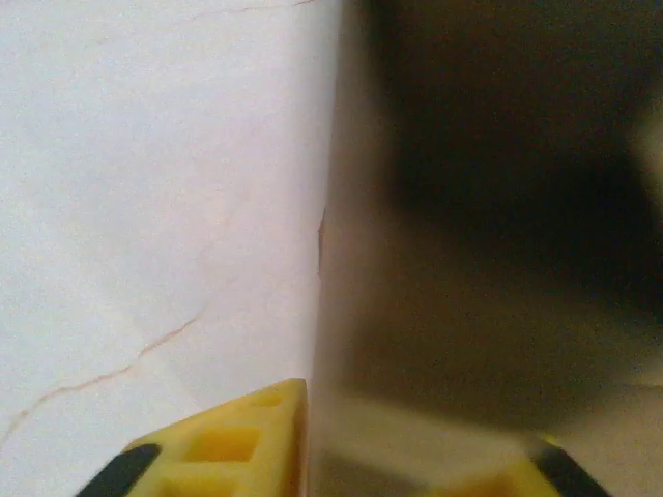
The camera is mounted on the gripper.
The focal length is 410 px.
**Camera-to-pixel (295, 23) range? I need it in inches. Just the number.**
11.2

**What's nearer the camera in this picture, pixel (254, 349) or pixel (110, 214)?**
pixel (254, 349)

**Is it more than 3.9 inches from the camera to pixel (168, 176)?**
Yes.

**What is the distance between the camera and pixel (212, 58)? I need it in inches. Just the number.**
10.2

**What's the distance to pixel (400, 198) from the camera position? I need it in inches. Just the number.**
8.1

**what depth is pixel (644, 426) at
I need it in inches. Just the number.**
5.5

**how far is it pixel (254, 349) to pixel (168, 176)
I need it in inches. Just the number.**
4.1

